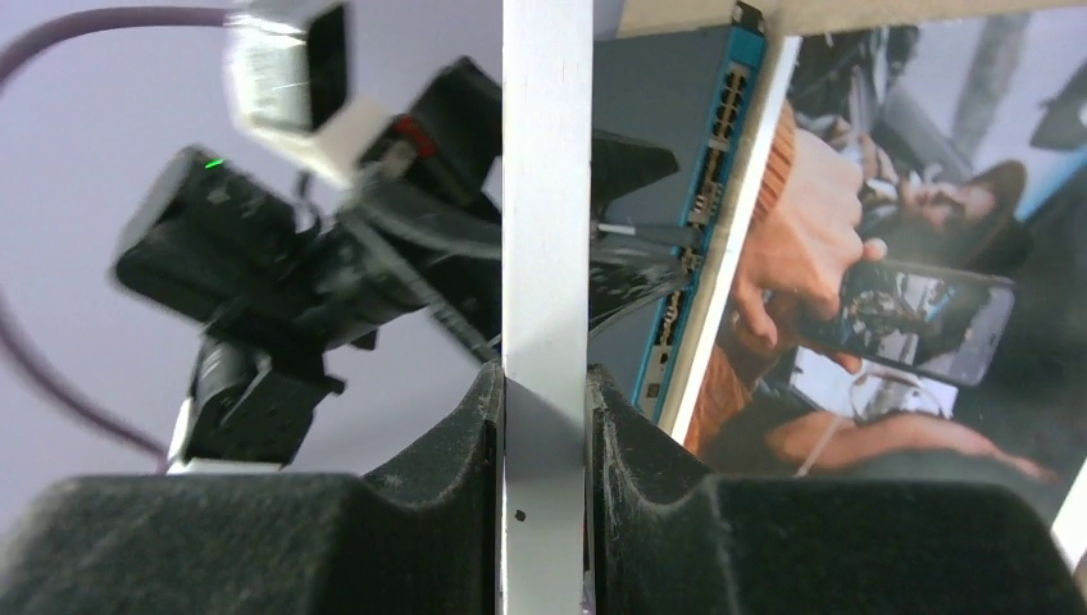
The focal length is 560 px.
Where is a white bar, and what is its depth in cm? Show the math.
Pixel: (545, 24)
Edges: (503, 307), (586, 307)
Apparent size = 586 − 503 = 83 px
Actual size ≈ 1.7 cm
Distance from the camera = focal length × actual size / apparent size = 560 × 1.7 / 83 = 11.5 cm
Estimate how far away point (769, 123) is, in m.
0.47
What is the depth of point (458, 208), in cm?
26.0
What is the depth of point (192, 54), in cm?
54.1
